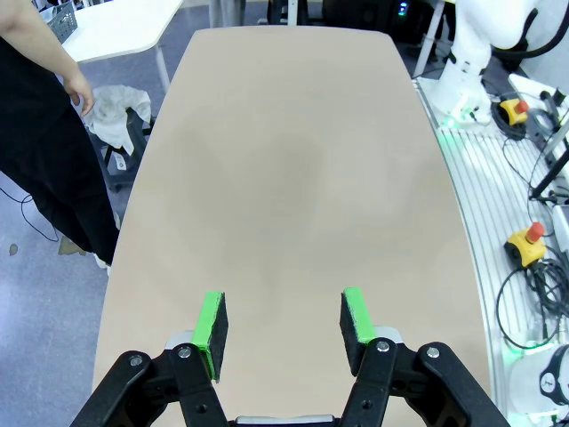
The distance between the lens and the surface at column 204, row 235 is 503 mm.
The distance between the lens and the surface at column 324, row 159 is 584 mm.
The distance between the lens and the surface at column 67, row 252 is 1430 mm.
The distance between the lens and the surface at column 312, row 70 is 731 mm.
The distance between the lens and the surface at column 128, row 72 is 2198 mm.
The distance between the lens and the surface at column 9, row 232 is 1481 mm.
